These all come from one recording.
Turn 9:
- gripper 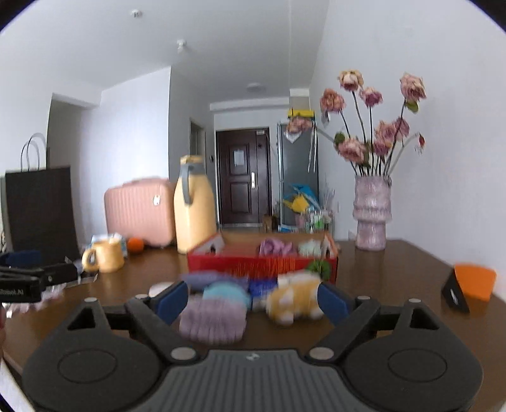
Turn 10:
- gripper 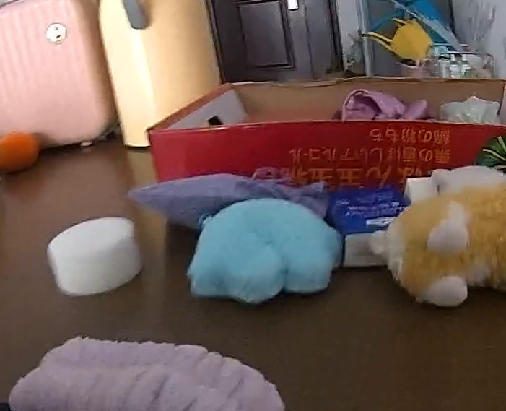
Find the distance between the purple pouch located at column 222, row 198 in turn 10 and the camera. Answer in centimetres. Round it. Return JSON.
{"estimate_cm": 36}

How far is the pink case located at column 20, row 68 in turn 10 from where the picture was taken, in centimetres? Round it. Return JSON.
{"estimate_cm": 71}

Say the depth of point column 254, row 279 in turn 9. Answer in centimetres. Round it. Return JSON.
{"estimate_cm": 48}

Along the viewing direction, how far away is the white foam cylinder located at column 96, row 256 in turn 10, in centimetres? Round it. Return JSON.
{"estimate_cm": 33}

